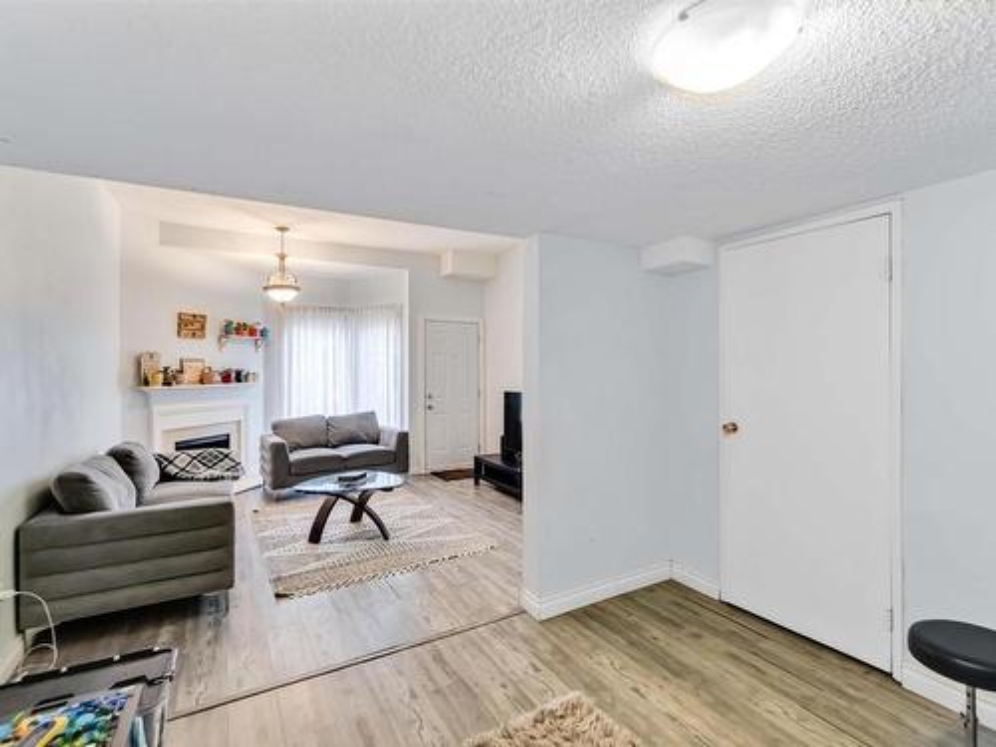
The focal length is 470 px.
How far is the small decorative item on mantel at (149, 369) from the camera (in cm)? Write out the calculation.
Edge pixels: (149, 351), (149, 387)
Real span ≈ 33.1 cm
Span in pixels = 387 - 351 = 36 px
Distance from the camera = focal length * real span / span in pixels = 470 * 33.1 / 36 = 432.1 cm
